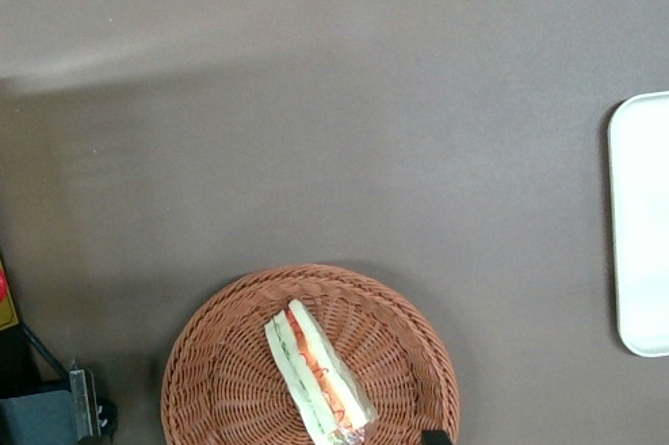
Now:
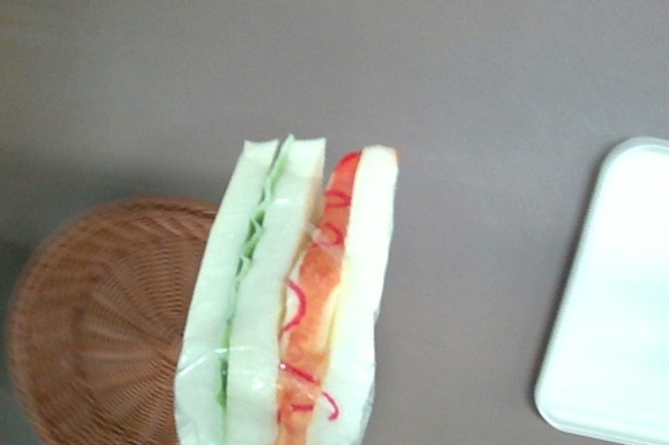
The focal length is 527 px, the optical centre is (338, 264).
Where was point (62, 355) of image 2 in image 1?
[208, 434]
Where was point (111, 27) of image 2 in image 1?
[171, 149]
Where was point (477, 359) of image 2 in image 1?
[559, 320]
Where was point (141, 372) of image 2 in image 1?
[278, 427]
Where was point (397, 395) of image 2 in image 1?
[502, 375]
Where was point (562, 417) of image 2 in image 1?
[649, 346]
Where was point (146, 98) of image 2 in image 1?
[215, 196]
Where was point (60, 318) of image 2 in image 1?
[198, 403]
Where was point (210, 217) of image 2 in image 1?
[306, 274]
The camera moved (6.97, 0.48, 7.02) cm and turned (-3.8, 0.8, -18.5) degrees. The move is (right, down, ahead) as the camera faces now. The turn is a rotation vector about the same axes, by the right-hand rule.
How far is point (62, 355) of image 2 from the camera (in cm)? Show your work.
In image 1: (208, 434)
Lens distortion: small
Without the rotation = (208, 434) rotated by (3.8, -0.8, 18.5) degrees = (161, 347)
Shift in x = 161 - 62 = 99 px
Pixels from centre = 161 - 338 = -177 px
Depth = (focal length * move right - pixels from centre * move ahead) / shift = (527 * 6.97 - (-177) * 7.02) / 99 = (3673.19 - (-1242.54)) / 99 = 4915.73 / 99 = 49.7 cm
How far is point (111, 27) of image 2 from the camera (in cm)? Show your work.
In image 1: (171, 149)
Lens distortion: small
Without the rotation = (171, 149) rotated by (3.8, -0.8, 18.5) degrees = (212, 62)
Shift in x = 212 - 111 = 101 px
Pixels from centre = 212 - 338 = -126 px
Depth = (focal length * move right - pixels from centre * move ahead) / shift = (527 * 6.97 - (-126) * 7.02) / 101 = (3673.19 - (-884.52)) / 101 = 4557.71 / 101 = 45.1 cm
